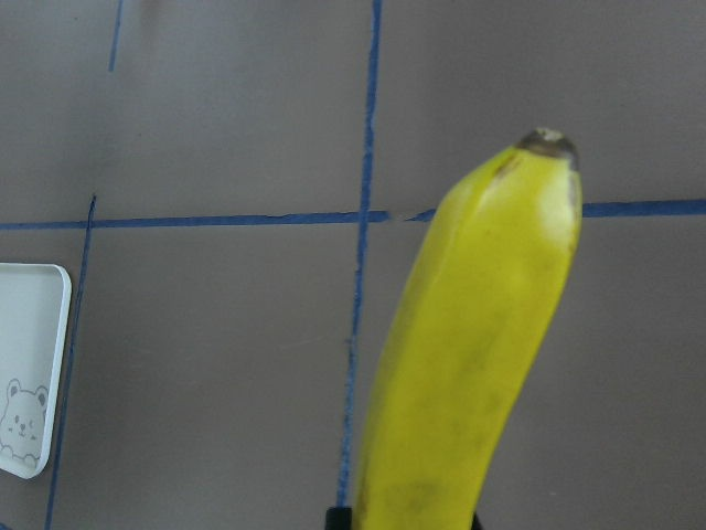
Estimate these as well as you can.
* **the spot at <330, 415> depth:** 17.4 in
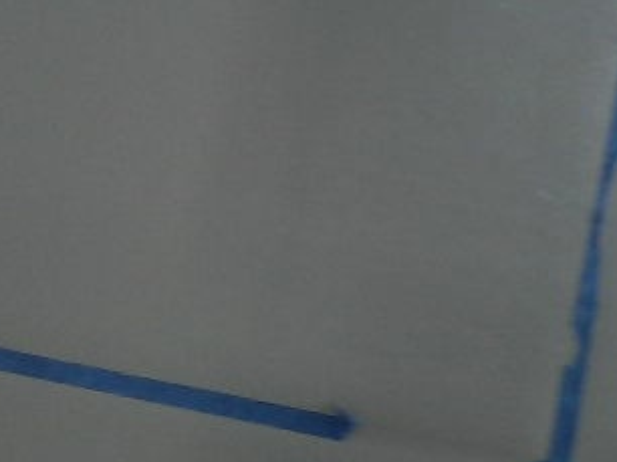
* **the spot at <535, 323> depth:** 15.5 in
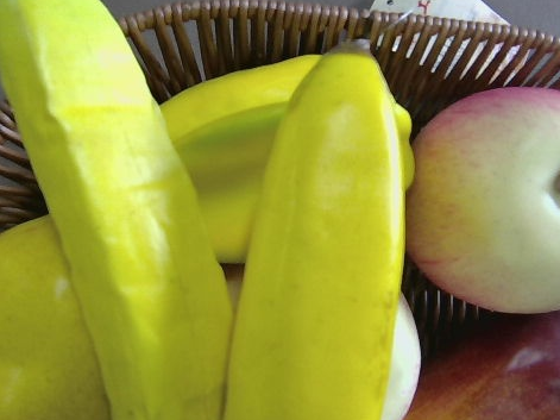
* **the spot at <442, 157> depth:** 7.3 in
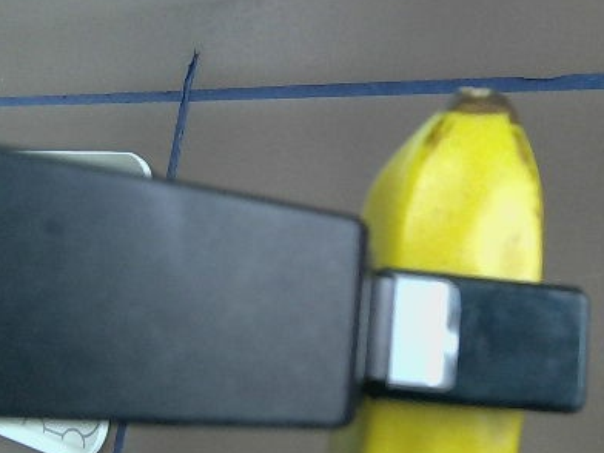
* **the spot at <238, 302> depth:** 3.3 in
